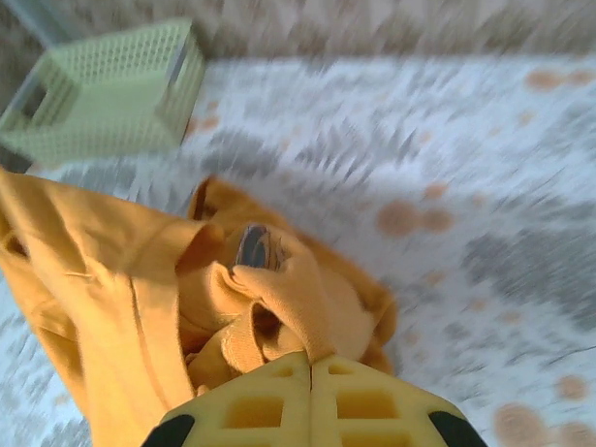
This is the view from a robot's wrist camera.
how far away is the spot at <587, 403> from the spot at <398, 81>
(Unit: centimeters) 42.2 centimeters
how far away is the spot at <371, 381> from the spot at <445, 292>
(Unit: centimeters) 31.7 centimeters
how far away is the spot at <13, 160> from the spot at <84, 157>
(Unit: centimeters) 19.9 centimeters
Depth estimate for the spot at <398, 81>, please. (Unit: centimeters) 52.5 centimeters
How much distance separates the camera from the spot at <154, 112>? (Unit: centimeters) 50.7 centimeters
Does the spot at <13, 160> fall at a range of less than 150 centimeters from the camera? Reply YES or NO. YES
